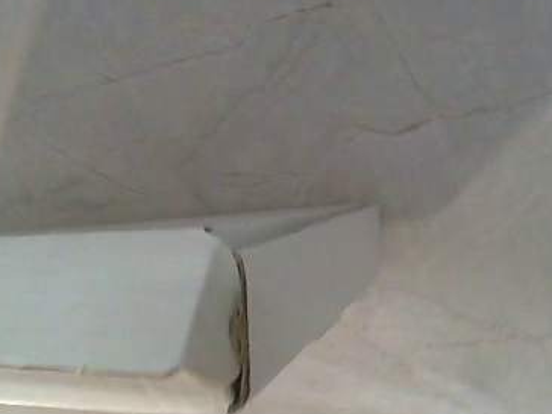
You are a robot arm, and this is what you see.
Question: Is the spot at pixel [505, 346] nearer to the camera than the spot at pixel [58, 82], or the other way round?
Answer: The spot at pixel [505, 346] is closer to the camera.

Question: How much distance separates the camera from the spot at pixel [428, 237]?
Answer: Roughly 22.3cm from the viewpoint.

Question: Do you think the spot at pixel [285, 249] or the spot at pixel [278, 211] is closer to the camera?
Answer: The spot at pixel [285, 249] is closest.

Question: I'd like the distance from the camera to the spot at pixel [323, 28].
Answer: I'd say 22.4cm.

